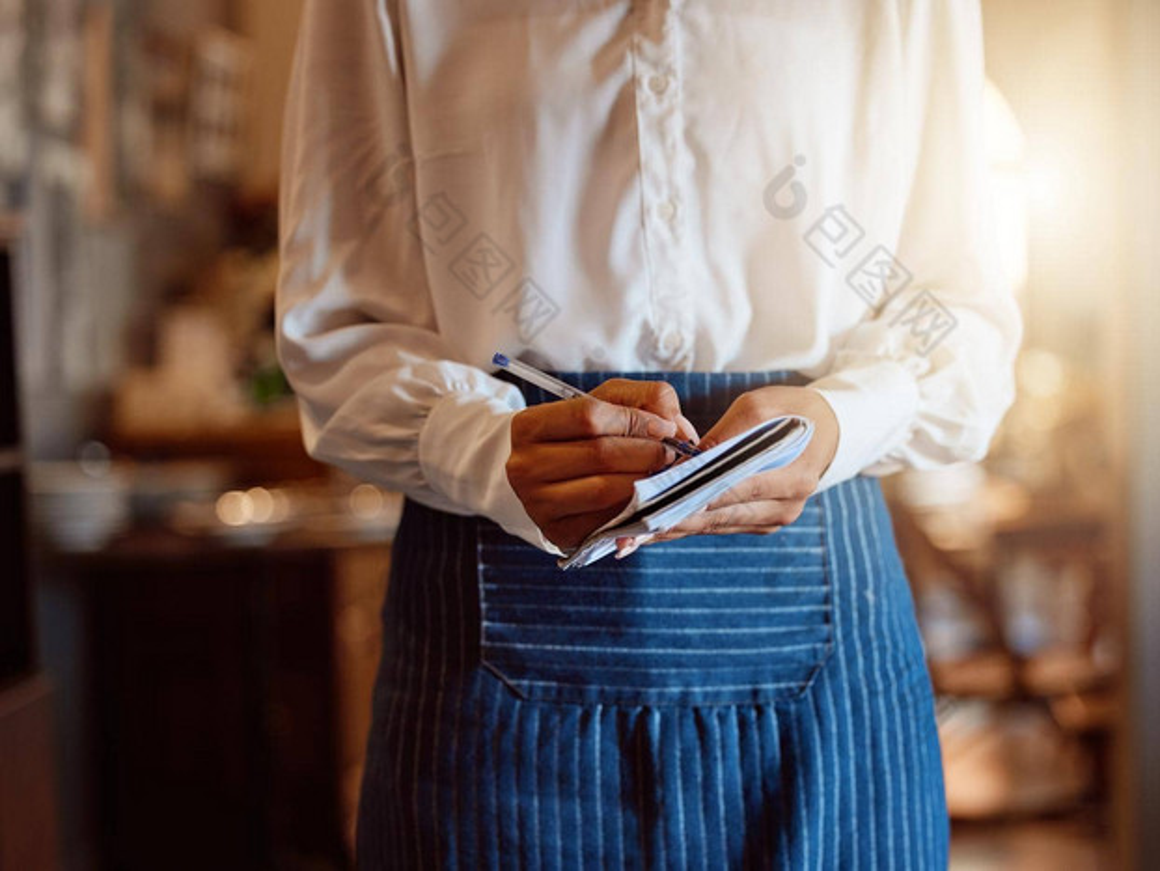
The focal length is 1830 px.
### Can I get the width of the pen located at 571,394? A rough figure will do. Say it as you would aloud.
seven millimetres

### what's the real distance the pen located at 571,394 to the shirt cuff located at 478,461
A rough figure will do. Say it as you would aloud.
sixty-eight millimetres

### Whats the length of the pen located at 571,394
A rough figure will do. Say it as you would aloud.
one hundred thirty-two millimetres

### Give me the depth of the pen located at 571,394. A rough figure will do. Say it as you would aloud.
one thousand ninety-two millimetres

